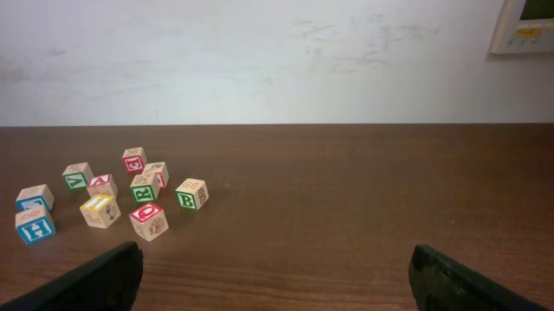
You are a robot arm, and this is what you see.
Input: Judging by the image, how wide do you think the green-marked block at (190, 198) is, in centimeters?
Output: 4.7 centimeters
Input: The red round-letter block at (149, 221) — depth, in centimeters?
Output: Close to 32.8 centimeters.
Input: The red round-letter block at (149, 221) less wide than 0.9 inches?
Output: no
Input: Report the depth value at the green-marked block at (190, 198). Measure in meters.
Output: About 0.373 meters from the camera.
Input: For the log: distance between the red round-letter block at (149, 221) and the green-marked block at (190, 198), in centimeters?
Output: They're about 6.0 centimeters apart.
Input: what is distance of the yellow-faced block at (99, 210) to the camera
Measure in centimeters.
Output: Roughly 34.8 centimeters from the viewpoint.
